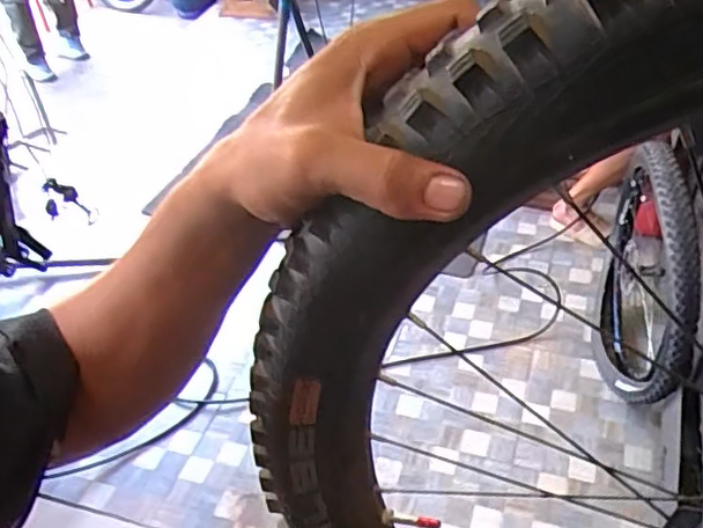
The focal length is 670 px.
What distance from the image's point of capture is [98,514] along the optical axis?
1.631 meters

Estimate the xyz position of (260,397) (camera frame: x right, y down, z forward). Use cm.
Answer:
(-5.1, 7.5, 38.5)

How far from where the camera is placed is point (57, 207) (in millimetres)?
2174

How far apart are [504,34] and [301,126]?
0.088 meters

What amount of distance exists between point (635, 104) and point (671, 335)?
4.509 ft

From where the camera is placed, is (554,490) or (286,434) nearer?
(286,434)

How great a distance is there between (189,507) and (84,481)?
0.273 metres

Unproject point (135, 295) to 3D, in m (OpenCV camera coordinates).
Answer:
(-0.116, 0.017, 0.371)

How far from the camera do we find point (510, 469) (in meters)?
1.639

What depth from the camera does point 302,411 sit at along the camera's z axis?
0.378 meters

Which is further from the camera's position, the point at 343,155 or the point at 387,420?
the point at 387,420

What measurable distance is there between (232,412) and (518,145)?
1.701m

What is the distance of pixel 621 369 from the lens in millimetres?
1798

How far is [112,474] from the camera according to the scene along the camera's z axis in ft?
5.547

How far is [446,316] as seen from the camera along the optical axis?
6.692 feet

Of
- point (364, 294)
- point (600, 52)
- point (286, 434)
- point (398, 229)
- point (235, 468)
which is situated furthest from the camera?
point (235, 468)

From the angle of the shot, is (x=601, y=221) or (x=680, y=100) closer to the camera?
(x=680, y=100)

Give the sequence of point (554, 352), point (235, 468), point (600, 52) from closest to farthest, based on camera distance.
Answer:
point (600, 52), point (235, 468), point (554, 352)

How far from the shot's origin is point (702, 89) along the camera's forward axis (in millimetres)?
217

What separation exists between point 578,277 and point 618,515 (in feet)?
2.606

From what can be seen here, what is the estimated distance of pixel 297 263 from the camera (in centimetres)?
31.4

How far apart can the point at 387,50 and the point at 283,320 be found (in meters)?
0.141

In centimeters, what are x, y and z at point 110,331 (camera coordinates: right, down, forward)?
(-13.6, 3.8, 39.0)
